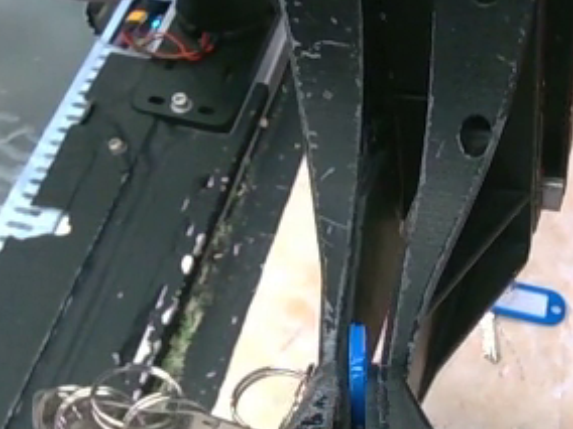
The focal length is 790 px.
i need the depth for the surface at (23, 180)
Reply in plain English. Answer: The estimated depth of the surface at (23, 180) from the camera is 52.3 cm.
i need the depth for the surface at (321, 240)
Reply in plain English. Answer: The estimated depth of the surface at (321, 240) from the camera is 19.5 cm.
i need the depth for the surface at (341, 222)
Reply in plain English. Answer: The estimated depth of the surface at (341, 222) from the camera is 19.2 cm.
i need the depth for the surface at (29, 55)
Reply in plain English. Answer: The estimated depth of the surface at (29, 55) from the camera is 58.4 cm.
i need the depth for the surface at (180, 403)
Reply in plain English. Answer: The estimated depth of the surface at (180, 403) from the camera is 44.3 cm.
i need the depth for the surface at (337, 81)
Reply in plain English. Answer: The estimated depth of the surface at (337, 81) from the camera is 18.7 cm.
